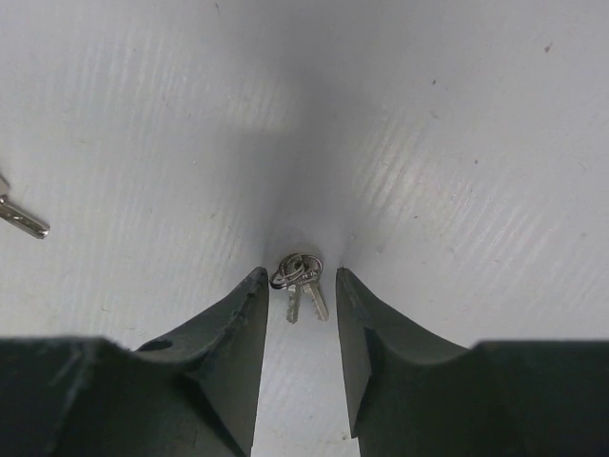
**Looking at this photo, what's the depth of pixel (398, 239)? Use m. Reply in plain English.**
Pixel (398, 239) is at a depth of 0.148 metres.

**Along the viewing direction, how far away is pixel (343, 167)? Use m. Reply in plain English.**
Measured from the camera, pixel (343, 167) is 0.138 metres away.

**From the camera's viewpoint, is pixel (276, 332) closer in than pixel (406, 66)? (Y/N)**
N

